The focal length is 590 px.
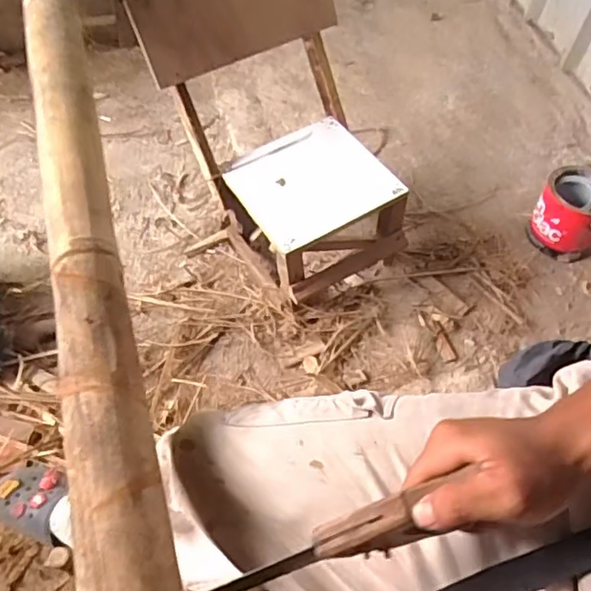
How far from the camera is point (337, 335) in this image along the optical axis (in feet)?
3.909

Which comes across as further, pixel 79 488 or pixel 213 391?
pixel 213 391

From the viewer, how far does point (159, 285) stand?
4.124ft

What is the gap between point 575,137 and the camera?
1.595 m

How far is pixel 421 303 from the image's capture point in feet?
4.119

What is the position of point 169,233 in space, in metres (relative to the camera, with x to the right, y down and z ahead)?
(-0.286, -0.142, 1.347)

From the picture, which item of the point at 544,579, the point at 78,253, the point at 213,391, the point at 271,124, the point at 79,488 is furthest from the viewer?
the point at 271,124

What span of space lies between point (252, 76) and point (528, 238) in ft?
2.892

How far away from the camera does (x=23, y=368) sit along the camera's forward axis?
112.7 centimetres

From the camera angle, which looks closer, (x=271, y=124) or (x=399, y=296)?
(x=399, y=296)

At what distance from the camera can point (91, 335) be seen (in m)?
0.539

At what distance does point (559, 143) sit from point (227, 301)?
1.037m

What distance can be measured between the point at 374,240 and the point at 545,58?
95.2 centimetres

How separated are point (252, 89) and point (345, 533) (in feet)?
4.834

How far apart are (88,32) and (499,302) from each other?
140.6cm

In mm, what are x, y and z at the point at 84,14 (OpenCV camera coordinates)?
(-610, -815, 1723)

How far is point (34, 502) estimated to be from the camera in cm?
90.5

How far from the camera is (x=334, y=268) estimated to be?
125.2cm

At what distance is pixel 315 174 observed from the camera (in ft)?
3.899

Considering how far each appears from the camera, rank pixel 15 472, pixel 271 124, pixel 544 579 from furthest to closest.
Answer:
pixel 271 124, pixel 15 472, pixel 544 579

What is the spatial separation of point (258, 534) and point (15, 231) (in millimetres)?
1086

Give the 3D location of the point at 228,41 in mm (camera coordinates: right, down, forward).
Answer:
(-123, -469, 1088)

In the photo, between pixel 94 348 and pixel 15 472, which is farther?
pixel 15 472
